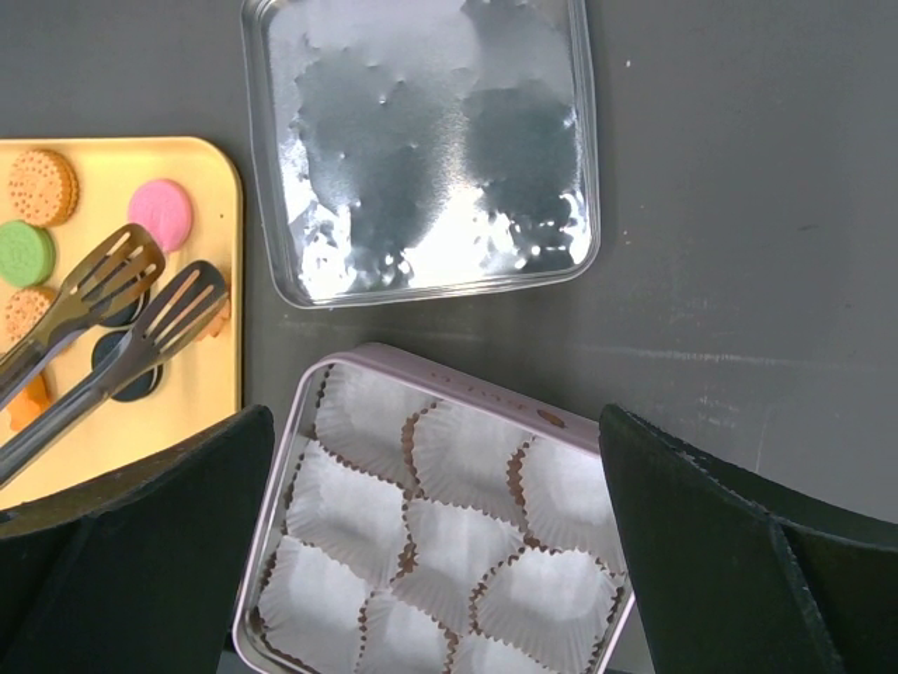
Input: To tow the pink cookie toward the nearer side edge of the picture, do you pull it right?
(A) yes
(B) no
Output: (B) no
Input: Gripper's leading side when heading for the pink cookie, camera view: right or left?
(A) right
(B) left
Output: (B) left
